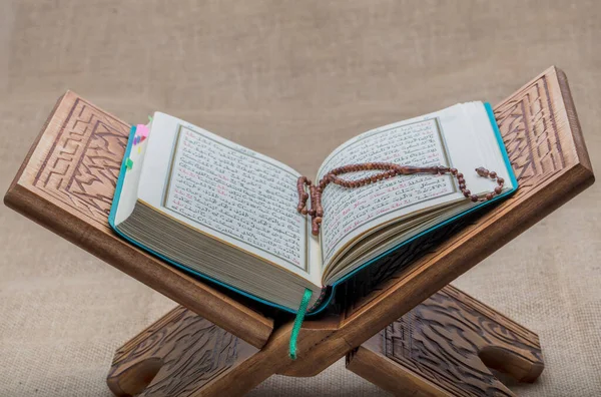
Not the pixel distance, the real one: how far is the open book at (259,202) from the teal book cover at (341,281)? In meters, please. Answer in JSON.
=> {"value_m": 0.082}
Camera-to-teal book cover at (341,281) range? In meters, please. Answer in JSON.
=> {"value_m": 0.741}
